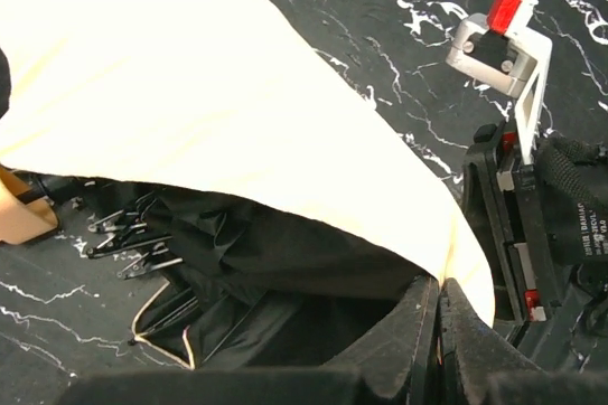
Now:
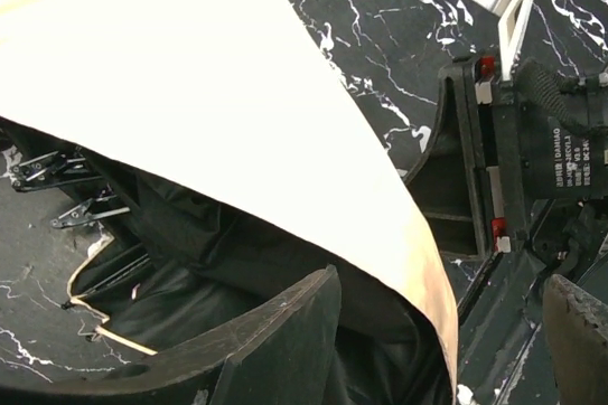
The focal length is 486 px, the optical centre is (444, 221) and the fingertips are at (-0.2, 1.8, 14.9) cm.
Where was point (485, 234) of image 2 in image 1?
[519, 303]
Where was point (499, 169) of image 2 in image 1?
[527, 245]
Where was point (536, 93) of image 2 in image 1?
[557, 177]
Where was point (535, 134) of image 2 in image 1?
[556, 204]
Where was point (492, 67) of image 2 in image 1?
[513, 146]
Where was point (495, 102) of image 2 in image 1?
[517, 188]
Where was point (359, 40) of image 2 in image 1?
[400, 98]
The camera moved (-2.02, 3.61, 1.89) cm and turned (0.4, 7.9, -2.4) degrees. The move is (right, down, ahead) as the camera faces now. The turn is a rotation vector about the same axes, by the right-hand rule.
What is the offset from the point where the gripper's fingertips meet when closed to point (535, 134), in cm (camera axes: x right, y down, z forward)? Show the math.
Same point in image 1: (556, 204)
Lens distortion: small
With the camera's turn undone = (556, 204) rotated by (-0.4, -7.9, 2.4) degrees = (488, 211)
Shift in y = 211 - 134 = 77 px
Pixels from centre = 211 - 221 = -10 px
Depth = (focal length * move down - pixels from centre * move ahead) / shift = (486 * 3.61 - (-10) * 1.89) / 77 = (1754.46 - (-18.9)) / 77 = 1773.36 / 77 = 23.0 cm
Right of the camera = (x - centre x) * depth / focal length = (535 - 444) * 23.0 / 486 = 4.3 cm
Down from the camera = (y - centre y) * depth / focal length = (134 - 221) * 23.0 / 486 = -4.1 cm
Offset = (right, down, depth) - fingertips = (4.3, -4.1, 23.0) - (-0.2, 1.8, 14.9) = (4.5, -5.9, 8.1) cm
Between the fingers? no
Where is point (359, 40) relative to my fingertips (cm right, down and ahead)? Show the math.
Same point in image 1: (400, 98)
Lens distortion: small
With the camera's turn undone = (400, 98) rotated by (-0.4, -7.9, 2.4) degrees = (337, 96)
Shift in y = 96 - 40 = 56 px
Pixels from centre = 96 - 221 = -125 px
Depth = (focal length * move down - pixels from centre * move ahead) / shift = (486 * 3.61 - (-125) * 1.89) / 56 = (1754.46 - (-236.25)) / 56 = 1990.71 / 56 = 35.5 cm
Right of the camera = (x - centre x) * depth / focal length = (359 - 444) * 35.5 / 486 = -6.2 cm
Down from the camera = (y - centre y) * depth / focal length = (40 - 221) * 35.5 / 486 = -13.2 cm
Offset = (right, down, depth) - fingertips = (-6.2, -13.2, 35.5) - (-0.2, 1.8, 14.9) = (-6.0, -15.0, 20.6) cm
Between the fingers? no
